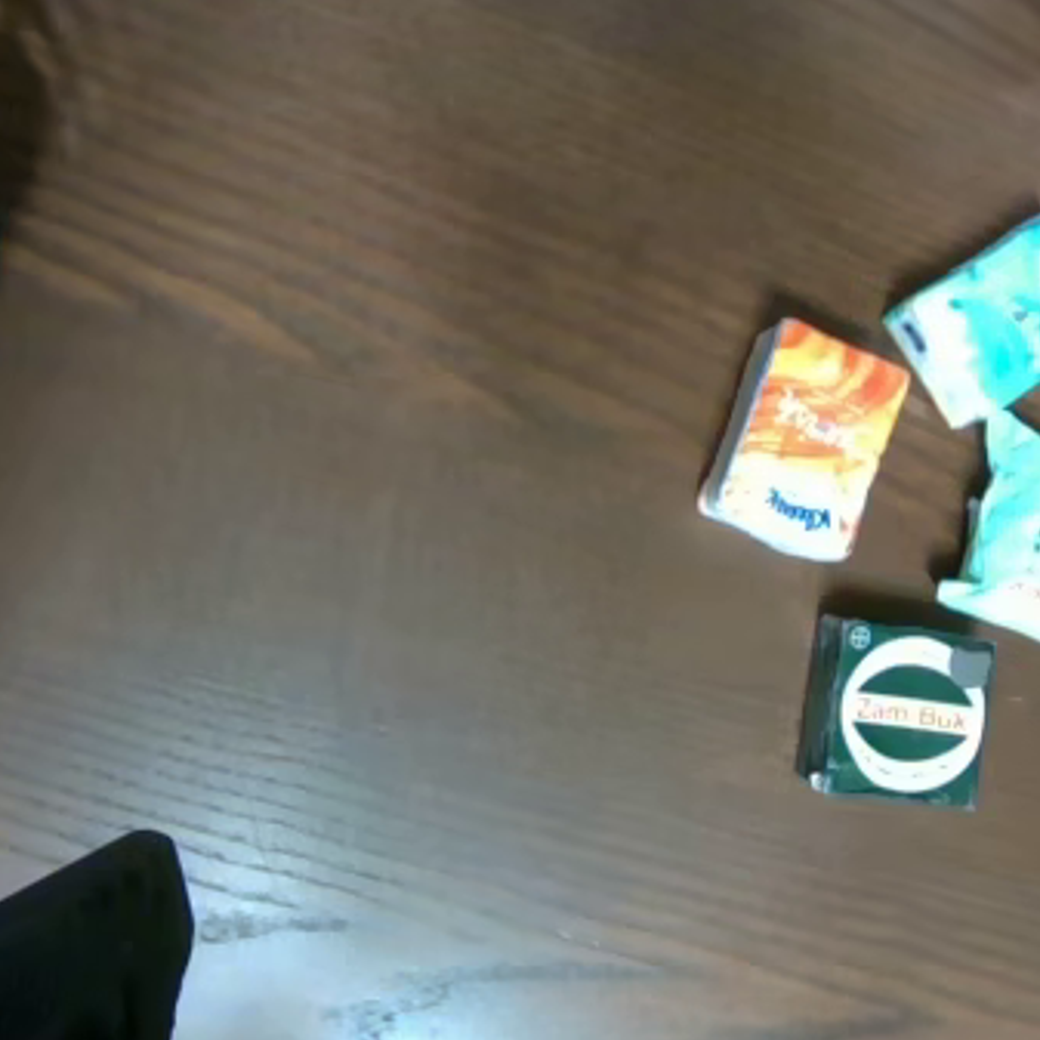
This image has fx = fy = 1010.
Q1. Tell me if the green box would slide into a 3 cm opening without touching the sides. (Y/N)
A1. N

